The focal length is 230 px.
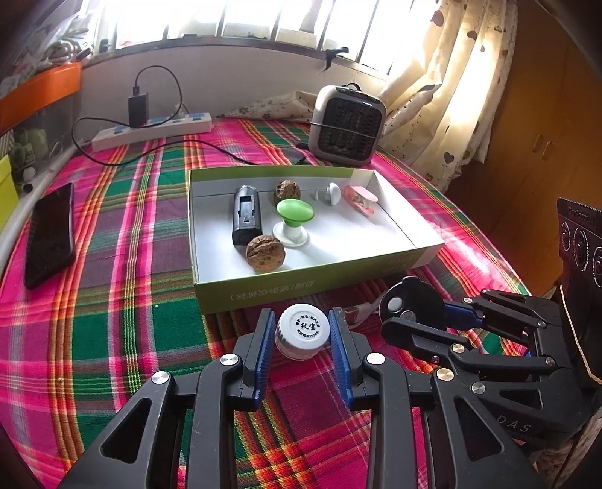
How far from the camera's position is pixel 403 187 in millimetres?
380

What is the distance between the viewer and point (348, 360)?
3.04 inches

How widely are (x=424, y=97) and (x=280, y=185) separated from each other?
0.58 m

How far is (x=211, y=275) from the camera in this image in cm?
16.7

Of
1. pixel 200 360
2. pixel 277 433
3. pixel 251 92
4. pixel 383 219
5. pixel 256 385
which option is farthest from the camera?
pixel 251 92

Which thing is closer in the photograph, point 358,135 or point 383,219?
point 383,219

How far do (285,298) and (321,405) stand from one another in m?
0.08

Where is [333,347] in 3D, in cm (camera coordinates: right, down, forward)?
(1.5, 4.1, 9.8)

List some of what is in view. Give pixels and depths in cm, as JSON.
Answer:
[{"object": "green box", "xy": [301, 290], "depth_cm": 16.5}, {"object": "white-capped bottle", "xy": [302, 331], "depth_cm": 10.9}]

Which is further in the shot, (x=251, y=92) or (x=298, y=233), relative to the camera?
(x=251, y=92)

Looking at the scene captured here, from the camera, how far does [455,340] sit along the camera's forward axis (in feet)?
0.32

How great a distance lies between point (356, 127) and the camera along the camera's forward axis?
1.066ft

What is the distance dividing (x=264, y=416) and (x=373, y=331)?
10.3cm

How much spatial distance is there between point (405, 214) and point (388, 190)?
0.139ft

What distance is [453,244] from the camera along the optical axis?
29.0 centimetres

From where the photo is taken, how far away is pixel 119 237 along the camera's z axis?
0.17 meters

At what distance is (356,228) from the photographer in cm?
25.1

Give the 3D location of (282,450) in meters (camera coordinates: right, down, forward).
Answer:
(-0.010, 0.111, 0.098)
